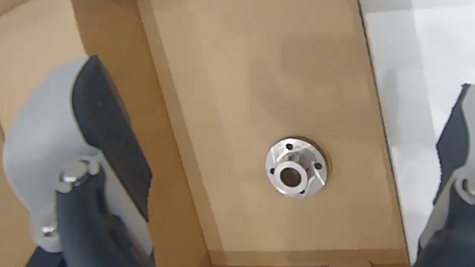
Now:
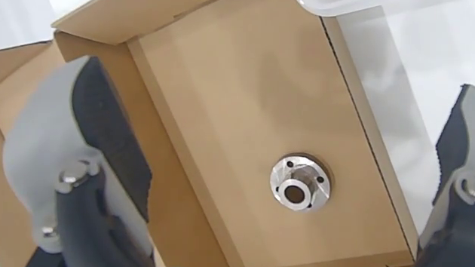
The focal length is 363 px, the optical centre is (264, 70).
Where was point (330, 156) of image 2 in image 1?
[330, 143]
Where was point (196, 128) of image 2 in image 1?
[196, 98]
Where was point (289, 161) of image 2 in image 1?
[289, 143]
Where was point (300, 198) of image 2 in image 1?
[296, 182]
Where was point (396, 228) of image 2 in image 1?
[391, 222]
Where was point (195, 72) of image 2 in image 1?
[205, 39]
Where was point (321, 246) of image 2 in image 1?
[307, 234]
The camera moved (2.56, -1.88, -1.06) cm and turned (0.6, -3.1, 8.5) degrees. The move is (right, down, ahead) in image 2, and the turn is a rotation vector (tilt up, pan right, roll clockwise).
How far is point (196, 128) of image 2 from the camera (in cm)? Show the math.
Same point in image 1: (196, 98)
Lens distortion: small
With the camera's turn undone = (196, 98) rotated by (-0.6, 3.1, -8.5) degrees = (221, 110)
Shift in x = 221 - 196 = 25 px
Pixels from centre = 221 - 264 = -43 px
Depth = (focal length * move right - pixels from centre * move ahead) / shift = (363 * 2.56 - (-43) * (-1.06)) / 25 = (929.28 - 45.58) / 25 = 883.7 / 25 = 35.3 cm
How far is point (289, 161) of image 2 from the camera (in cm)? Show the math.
Same point in image 1: (289, 143)
Lens distortion: small
With the camera's turn undone = (289, 143) rotated by (-0.6, 3.1, -8.5) degrees = (320, 141)
Shift in x = 320 - 289 = 31 px
Pixels from centre = 320 - 264 = 56 px
Depth = (focal length * move right - pixels from centre * move ahead) / shift = (363 * 2.56 - 56 * (-1.06)) / 31 = (929.28 - (-59.36)) / 31 = 988.64 / 31 = 31.9 cm
